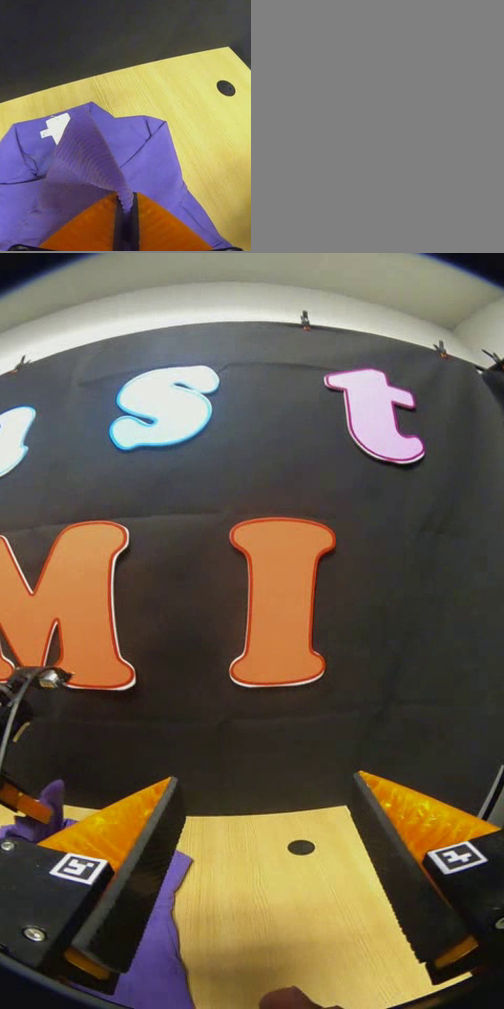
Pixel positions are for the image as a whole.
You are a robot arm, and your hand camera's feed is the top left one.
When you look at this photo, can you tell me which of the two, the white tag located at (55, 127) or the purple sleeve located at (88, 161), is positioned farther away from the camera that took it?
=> The white tag.
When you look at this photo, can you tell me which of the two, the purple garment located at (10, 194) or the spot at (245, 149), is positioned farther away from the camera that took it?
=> The spot at (245, 149).
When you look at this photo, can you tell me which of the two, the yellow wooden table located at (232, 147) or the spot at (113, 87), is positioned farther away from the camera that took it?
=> The spot at (113, 87).
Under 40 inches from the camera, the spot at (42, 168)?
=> Yep.
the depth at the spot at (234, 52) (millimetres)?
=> Around 593 millimetres.
